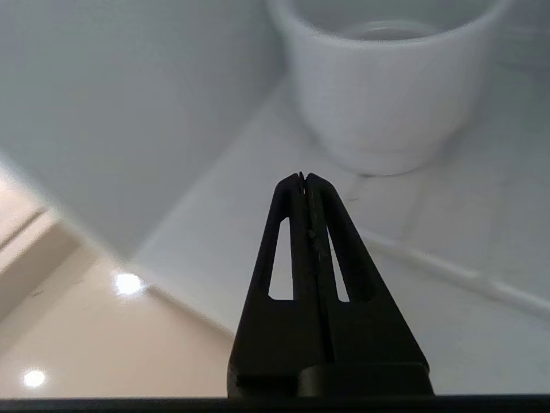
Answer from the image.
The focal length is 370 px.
Range to the surface at (121, 110)? In millimeters, please. No need to be exact. Use a full sentence.
Looking through the camera, the surface at (121, 110) is about 150 mm away.
Estimate the camera's range to the surface at (437, 354). In millimeters, please. No need to be exact. Use a full sentence.
Relative to the camera, the surface at (437, 354) sits at a depth of 140 mm.
distance from the surface at (437, 354) to the surface at (144, 332)? In millimeters, please. No need to be exact. Use a full sentence.
The actual distance between the surface at (437, 354) and the surface at (144, 332) is close to 164 mm.
Distance of the surface at (107, 198) from the lens? In millimeters, please. No need to be exact. Use a full sentence.
The range from the camera to the surface at (107, 198) is 161 mm.
distance camera the surface at (337, 152)
In millimeters, please. No need to be exact. Use a full sentence.
Relative to the camera, the surface at (337, 152) sits at a depth of 189 mm.
Please estimate how far the surface at (154, 34) lies from the surface at (121, 110). In millimeters, please. No need to be exact. Use a full sentence.
A straight line from the surface at (154, 34) to the surface at (121, 110) would be 34 mm long.
What's the spatial distance between the surface at (337, 152) and the surface at (107, 198)? In millimeters, please. No need to be exact. Use a full sentence.
Measured point to point, the surface at (337, 152) and the surface at (107, 198) are 111 mm apart.
